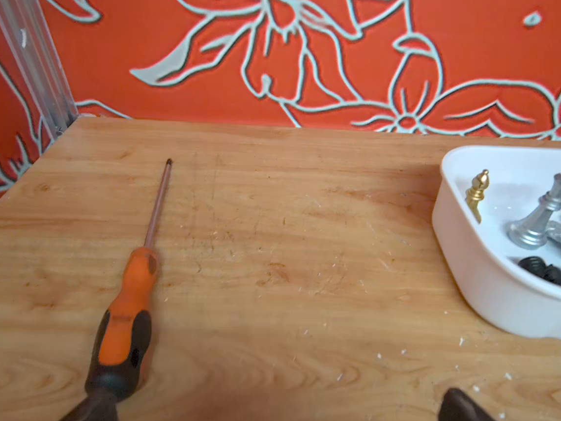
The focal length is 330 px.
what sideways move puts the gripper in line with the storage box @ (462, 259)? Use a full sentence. Centering the tool tip on the storage box @ (462, 259) calls for a sideways translation of 5.7 inches to the right.
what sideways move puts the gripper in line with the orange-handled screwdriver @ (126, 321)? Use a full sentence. Centering the tool tip on the orange-handled screwdriver @ (126, 321) calls for a sideways translation of 3.7 inches to the left.
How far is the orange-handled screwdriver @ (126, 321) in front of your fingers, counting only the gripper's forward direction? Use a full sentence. The approach depth from the fingertips to the orange-handled screwdriver @ (126, 321) is about 3.9 inches.
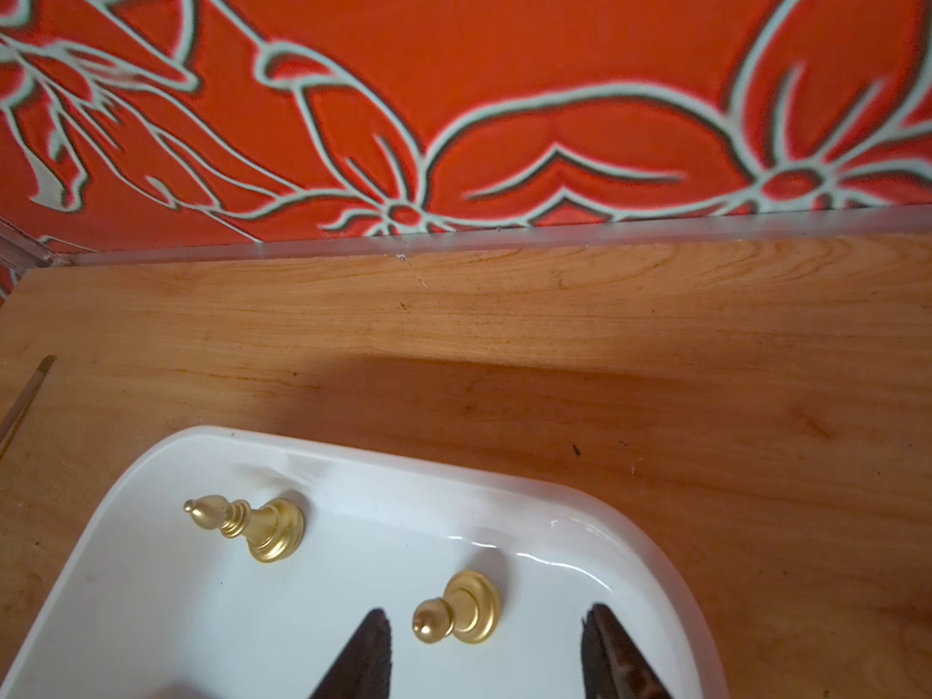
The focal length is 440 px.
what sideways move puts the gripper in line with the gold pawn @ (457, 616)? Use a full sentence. Centering the tool tip on the gold pawn @ (457, 616) calls for a sideways translation of 0.5 inches to the left.
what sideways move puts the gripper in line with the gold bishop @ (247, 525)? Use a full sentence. Centering the tool tip on the gold bishop @ (247, 525) calls for a sideways translation of 4.5 inches to the left.
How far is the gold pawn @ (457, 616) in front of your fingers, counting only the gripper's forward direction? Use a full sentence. The approach depth from the fingertips to the gold pawn @ (457, 616) is about 2.1 inches.
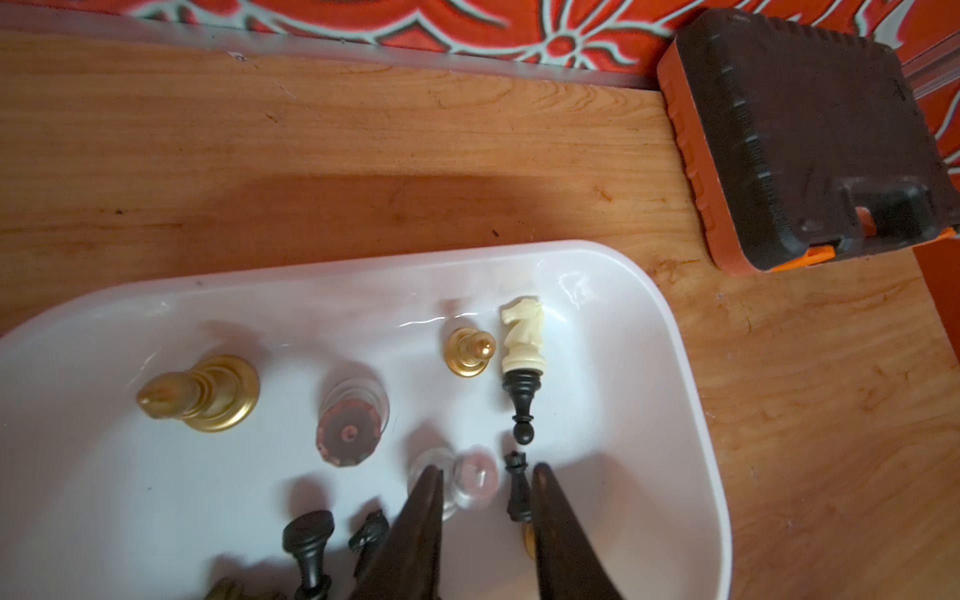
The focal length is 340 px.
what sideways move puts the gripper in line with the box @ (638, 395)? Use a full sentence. Centering the tool tip on the box @ (638, 395) calls for a sideways translation of 3.2 inches to the right.
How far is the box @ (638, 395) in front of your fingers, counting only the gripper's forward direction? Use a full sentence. The approach depth from the fingertips to the box @ (638, 395) is about 2.8 inches.
